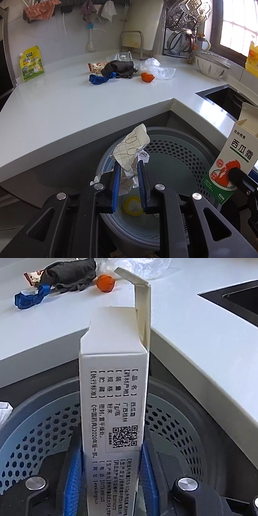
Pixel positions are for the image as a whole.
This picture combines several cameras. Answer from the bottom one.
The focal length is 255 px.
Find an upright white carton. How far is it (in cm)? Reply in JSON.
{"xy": [113, 422], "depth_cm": 9.6}
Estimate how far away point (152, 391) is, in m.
0.299
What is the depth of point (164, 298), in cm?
32.5
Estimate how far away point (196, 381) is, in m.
0.210
